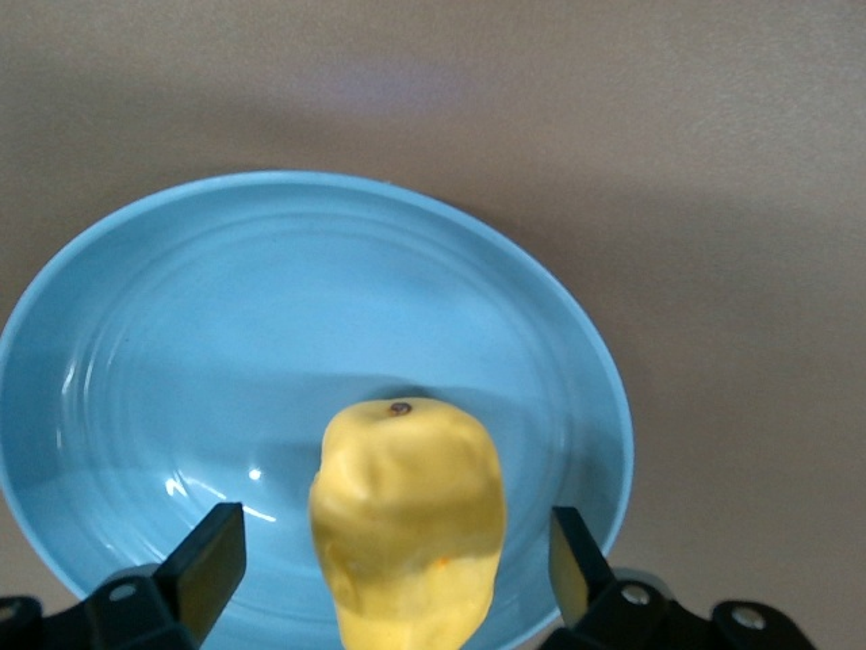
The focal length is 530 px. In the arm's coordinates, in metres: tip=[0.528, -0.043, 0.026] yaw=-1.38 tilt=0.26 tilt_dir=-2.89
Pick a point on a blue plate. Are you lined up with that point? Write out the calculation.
Blue plate: at (184, 351)
Where the gripper would land: (401, 517)
Gap right in the image ≈ -0.068 m
Gap up in the image ≈ 0.049 m
Image right, in the arm's axes = (cos(yaw), sin(yaw)) = (cos(-1.38), sin(-1.38)) = (0.190, -0.982)
Image up, in the arm's axes = (-sin(yaw), cos(yaw)) = (0.982, 0.190)
Move = gap right × image right + gap up × image up = -0.068 × (0.190, -0.982) + 0.049 × (0.982, 0.190) = (0.035, 0.076) m
Goal = tip + move = (0.528, -0.043) + (0.035, 0.076) = (0.563, 0.033) m
Distance to move = √(0.035² + 0.076²) = 0.084 m
Lined up (within 0.02 m)? 0.084 ≥ 0.02, so no
